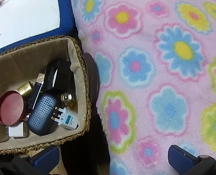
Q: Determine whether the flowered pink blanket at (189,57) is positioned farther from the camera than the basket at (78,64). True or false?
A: false
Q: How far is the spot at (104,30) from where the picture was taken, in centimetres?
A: 25.2 centimetres
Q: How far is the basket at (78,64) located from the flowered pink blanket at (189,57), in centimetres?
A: 16.9 centimetres
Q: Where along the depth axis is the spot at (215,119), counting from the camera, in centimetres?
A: 17.1 centimetres
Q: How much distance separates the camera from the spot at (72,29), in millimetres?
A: 341 millimetres
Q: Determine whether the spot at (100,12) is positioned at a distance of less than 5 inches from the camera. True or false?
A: false
